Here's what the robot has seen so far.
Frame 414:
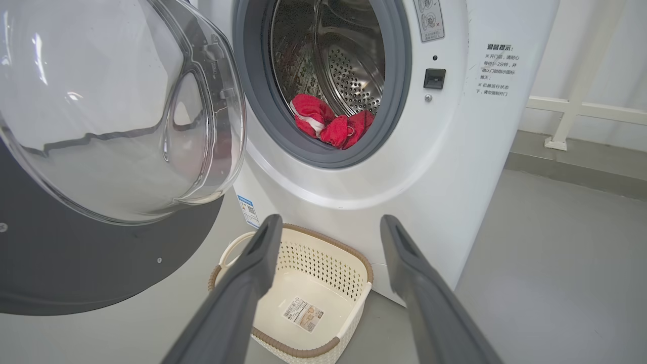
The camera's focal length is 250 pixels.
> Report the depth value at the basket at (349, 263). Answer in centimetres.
54.7 cm
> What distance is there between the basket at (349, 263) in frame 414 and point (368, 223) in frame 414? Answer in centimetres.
12.8 cm
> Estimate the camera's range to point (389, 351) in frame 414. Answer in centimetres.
50.0 cm
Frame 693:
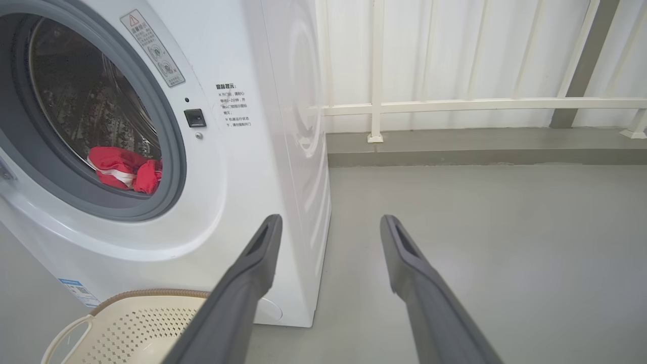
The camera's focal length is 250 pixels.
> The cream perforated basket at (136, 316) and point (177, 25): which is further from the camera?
the cream perforated basket at (136, 316)
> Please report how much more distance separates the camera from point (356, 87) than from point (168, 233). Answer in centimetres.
75.2 cm
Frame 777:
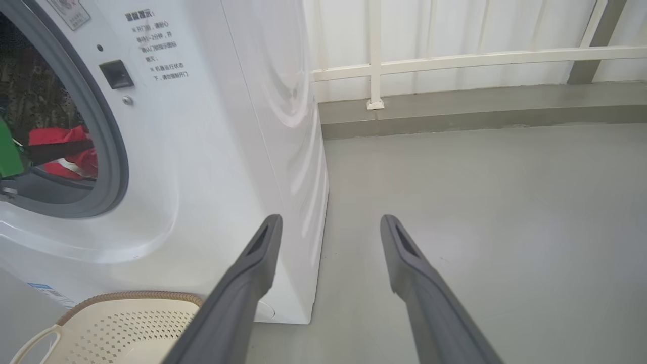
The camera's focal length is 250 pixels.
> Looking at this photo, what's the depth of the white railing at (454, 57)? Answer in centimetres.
99.9 cm
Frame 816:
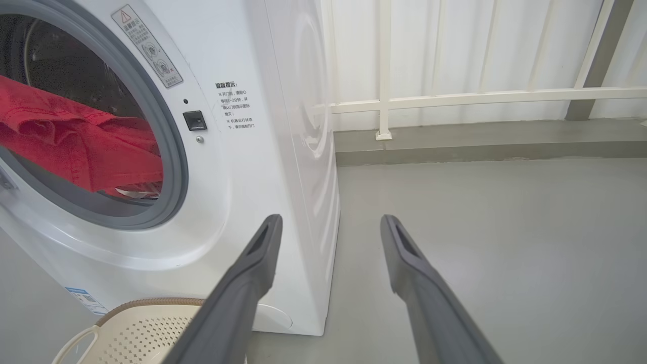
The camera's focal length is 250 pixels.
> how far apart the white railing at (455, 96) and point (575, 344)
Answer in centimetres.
100.2 cm
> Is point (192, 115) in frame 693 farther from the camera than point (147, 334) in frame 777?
no
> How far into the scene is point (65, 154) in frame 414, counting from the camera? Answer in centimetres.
21.6 cm
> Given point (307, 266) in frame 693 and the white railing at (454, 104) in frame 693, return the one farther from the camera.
the white railing at (454, 104) in frame 693
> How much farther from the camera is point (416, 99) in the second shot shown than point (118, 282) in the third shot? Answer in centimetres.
76.5 cm
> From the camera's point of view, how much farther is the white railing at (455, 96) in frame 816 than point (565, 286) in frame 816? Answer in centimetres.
54.6 cm
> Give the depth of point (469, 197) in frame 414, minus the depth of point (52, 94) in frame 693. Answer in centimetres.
-14.2 cm
